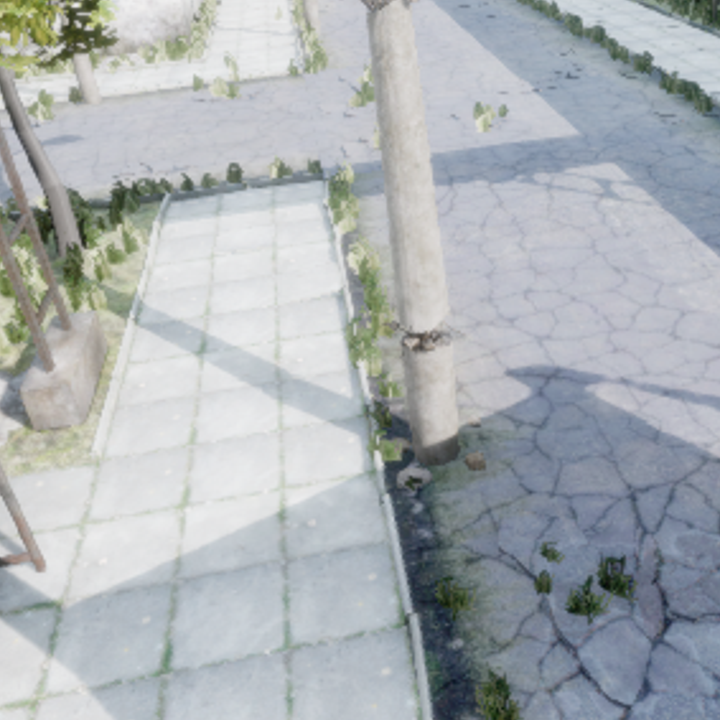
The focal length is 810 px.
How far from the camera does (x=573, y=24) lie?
24.4 meters

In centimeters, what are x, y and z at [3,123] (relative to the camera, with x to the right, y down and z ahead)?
(-928, -630, 2213)

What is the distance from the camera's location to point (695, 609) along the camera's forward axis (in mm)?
6596

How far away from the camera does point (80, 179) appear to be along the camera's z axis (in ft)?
58.1

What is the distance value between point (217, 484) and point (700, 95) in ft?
46.1

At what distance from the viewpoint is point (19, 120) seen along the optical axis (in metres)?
13.2

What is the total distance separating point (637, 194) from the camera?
13.8 metres

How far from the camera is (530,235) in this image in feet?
42.5

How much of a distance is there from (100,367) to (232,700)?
5.64 metres

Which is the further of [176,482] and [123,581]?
[176,482]

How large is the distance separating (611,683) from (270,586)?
3.07 m

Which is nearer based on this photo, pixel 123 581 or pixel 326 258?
pixel 123 581

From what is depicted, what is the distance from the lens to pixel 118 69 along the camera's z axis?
2613cm

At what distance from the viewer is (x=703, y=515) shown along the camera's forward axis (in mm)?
7509

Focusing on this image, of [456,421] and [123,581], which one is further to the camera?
[456,421]

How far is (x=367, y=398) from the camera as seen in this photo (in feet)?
31.3

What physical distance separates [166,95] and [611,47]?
488 inches

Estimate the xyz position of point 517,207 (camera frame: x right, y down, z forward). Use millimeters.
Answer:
(2799, -2694, 13942)

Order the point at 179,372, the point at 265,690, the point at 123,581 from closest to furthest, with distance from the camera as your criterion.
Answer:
the point at 265,690 → the point at 123,581 → the point at 179,372

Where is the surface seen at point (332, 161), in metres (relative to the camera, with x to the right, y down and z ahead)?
(-0.52, -4.19, 16.98)

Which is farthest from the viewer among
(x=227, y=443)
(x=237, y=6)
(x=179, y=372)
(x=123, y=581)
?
(x=237, y=6)

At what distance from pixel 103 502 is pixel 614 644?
5.32 meters

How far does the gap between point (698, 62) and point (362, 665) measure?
19360 millimetres
